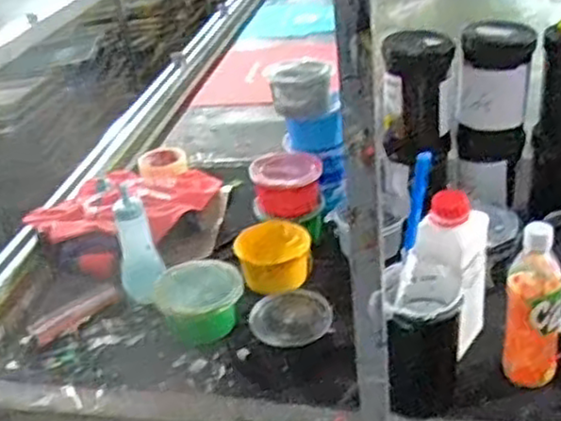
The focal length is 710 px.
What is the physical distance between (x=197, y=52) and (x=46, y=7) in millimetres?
687

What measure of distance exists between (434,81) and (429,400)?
0.449 m

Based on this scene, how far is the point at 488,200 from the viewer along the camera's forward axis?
104.7 cm

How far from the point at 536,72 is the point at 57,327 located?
2.566 ft

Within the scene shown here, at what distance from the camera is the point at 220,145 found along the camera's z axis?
1482mm

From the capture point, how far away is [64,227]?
1.133m

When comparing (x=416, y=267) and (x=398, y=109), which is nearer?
(x=416, y=267)

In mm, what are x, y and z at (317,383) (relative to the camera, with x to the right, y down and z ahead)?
(47, 220, 896)

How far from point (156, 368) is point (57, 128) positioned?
168.8 centimetres

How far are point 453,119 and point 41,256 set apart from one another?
0.684 meters

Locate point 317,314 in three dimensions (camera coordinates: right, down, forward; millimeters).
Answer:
(51, 144, 973)

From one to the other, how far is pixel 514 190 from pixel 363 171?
0.595 metres

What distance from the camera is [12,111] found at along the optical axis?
7.677 feet

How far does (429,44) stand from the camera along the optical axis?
1011 millimetres

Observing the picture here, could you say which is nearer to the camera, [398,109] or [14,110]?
[398,109]

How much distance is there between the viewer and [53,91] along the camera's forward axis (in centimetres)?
249.9

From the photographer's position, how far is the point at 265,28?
2.186 metres

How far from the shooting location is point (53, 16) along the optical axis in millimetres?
2175

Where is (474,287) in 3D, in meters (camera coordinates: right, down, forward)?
(0.234, 0.093, 0.848)

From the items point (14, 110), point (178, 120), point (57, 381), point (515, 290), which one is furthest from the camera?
point (14, 110)

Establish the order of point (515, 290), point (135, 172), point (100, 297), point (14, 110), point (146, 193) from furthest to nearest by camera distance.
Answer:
point (14, 110)
point (135, 172)
point (146, 193)
point (100, 297)
point (515, 290)

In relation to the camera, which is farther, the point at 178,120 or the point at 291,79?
the point at 178,120

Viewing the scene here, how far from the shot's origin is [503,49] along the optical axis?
1001mm
